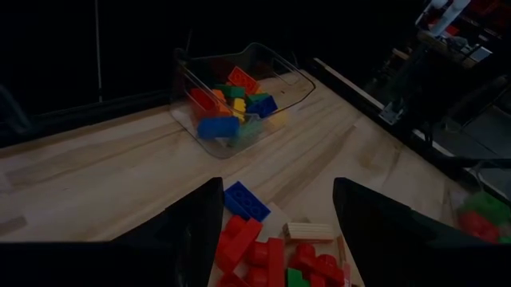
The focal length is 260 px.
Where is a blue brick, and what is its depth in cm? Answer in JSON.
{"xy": [238, 194], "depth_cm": 36.2}
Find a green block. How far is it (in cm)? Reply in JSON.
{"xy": [481, 202], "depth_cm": 58.9}
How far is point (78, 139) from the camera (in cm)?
34.7
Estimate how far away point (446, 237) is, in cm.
5.9
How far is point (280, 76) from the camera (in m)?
0.77
